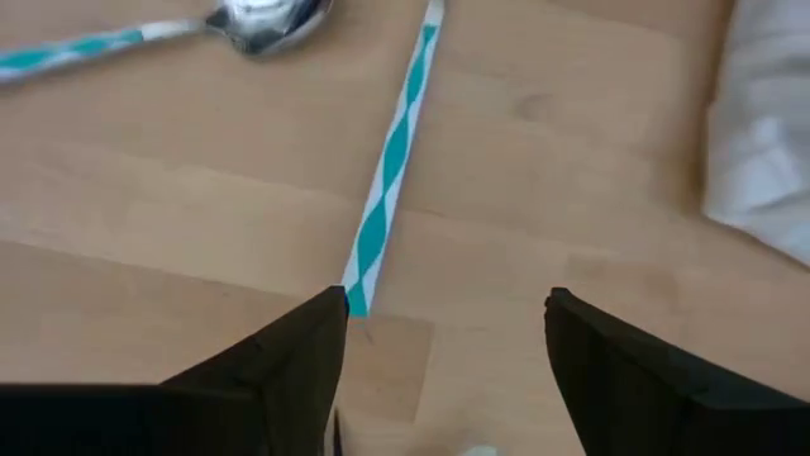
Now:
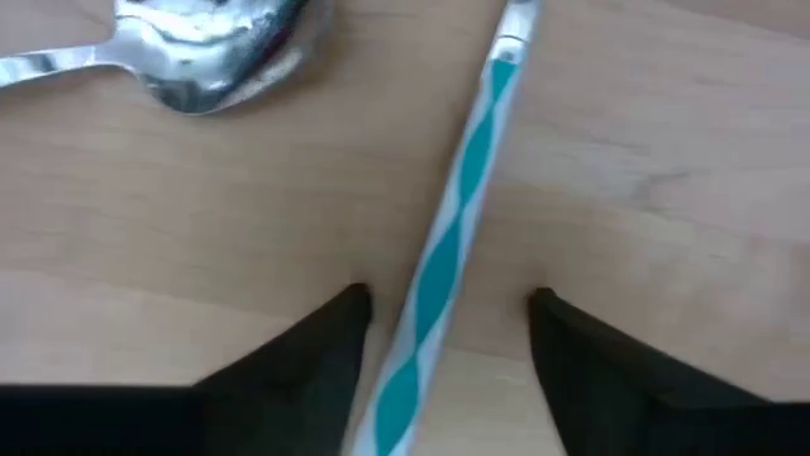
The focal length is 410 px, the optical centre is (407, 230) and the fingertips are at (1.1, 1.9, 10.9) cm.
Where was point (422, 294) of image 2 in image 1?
[386, 158]
